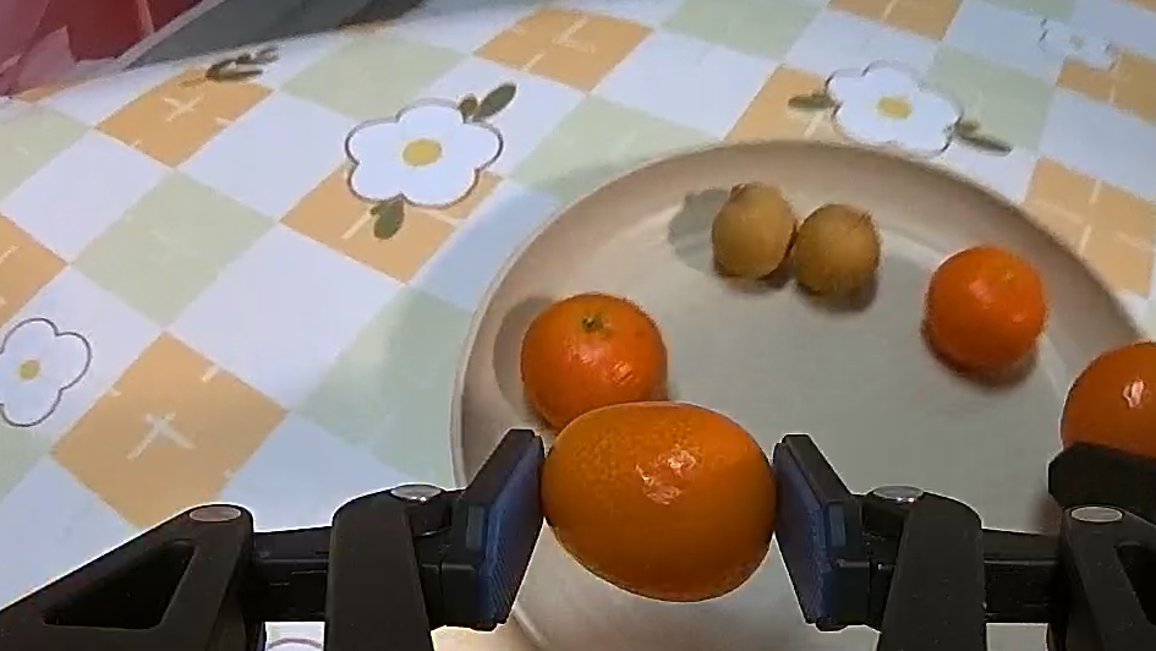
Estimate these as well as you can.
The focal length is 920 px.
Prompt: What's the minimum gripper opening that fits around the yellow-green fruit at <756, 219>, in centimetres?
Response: Roughly 2.4 cm.

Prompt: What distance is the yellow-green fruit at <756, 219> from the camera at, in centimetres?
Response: About 26.7 cm.

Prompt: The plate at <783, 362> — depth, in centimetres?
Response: Maybe 25.9 cm.

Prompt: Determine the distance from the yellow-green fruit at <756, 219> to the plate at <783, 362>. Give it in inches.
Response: It comes to 1.7 in.

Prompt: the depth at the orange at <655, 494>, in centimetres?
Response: I'd say 13.4 cm.

